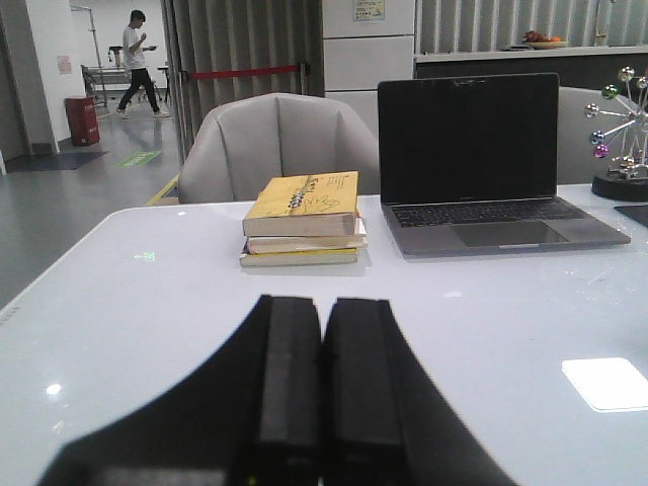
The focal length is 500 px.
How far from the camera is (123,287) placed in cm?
59.2

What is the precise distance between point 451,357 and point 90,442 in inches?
16.51

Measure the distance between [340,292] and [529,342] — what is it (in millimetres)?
204

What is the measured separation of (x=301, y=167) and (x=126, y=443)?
1158 millimetres

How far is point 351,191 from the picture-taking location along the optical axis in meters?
0.712

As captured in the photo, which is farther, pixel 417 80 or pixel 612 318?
pixel 417 80

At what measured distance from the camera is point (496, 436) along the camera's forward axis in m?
0.355

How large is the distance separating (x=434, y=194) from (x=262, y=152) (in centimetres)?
49.1

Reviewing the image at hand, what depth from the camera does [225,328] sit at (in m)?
0.506

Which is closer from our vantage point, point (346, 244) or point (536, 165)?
point (346, 244)

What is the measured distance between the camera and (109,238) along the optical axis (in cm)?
75.2

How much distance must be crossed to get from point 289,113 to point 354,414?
1149 millimetres

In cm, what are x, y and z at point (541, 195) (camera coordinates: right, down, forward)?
(36.7, -4.2, 84.9)

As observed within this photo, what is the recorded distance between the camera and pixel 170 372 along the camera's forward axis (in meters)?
0.440

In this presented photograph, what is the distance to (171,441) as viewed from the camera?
0.205ft

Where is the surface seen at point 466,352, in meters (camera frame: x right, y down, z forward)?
(0.127, 0.119, 0.450)

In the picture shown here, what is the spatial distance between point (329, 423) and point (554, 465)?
12.73 inches

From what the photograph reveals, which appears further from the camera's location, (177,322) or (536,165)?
(536,165)

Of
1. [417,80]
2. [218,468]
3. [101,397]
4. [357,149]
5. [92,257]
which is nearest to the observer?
[218,468]

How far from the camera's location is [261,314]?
104 mm

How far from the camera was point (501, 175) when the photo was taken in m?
0.842

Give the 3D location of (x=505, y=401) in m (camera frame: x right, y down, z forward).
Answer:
(0.140, 0.140, 0.387)

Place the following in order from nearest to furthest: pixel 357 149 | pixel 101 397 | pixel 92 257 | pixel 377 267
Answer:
pixel 101 397 → pixel 377 267 → pixel 92 257 → pixel 357 149
